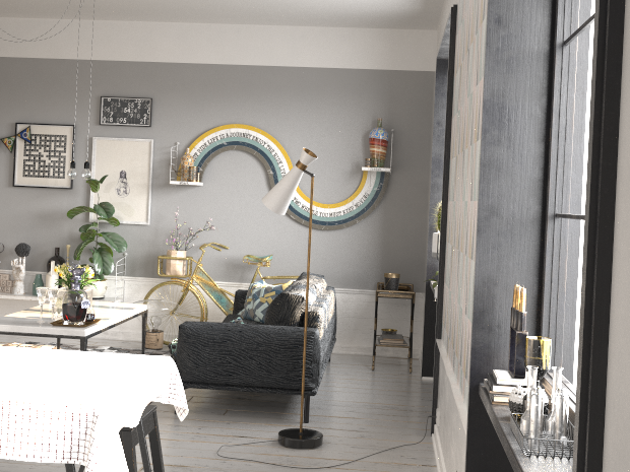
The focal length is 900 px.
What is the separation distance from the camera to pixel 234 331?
223 inches

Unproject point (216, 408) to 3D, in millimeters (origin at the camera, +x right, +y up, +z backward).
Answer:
(-645, -1135, -5957)

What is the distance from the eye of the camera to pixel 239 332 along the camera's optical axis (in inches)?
223

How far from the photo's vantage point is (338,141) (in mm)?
8256

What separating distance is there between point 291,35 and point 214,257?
7.17 ft

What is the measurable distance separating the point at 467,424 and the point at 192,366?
9.21ft

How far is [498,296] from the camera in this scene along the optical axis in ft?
10.4

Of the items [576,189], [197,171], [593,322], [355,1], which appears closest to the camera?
[593,322]

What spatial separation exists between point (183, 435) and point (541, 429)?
3.31 metres

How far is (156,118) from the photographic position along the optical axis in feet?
27.5

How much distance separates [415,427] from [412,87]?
11.7ft

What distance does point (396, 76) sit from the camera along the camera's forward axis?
322 inches

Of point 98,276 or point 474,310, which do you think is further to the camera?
point 98,276

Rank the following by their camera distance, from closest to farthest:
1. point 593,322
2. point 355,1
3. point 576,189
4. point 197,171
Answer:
1. point 593,322
2. point 576,189
3. point 355,1
4. point 197,171

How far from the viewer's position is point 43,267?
8.54 metres

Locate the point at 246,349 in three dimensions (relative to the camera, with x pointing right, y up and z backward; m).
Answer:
(-0.43, -0.71, -5.62)

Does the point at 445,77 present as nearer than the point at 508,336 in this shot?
No

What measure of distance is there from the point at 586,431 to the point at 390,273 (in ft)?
20.7

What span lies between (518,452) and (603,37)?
1273mm

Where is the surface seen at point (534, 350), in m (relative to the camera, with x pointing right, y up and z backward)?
(0.61, -0.32, -2.52)

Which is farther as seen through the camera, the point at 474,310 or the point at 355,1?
the point at 355,1

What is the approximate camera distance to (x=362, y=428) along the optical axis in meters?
5.62

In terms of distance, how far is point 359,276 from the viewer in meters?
8.29
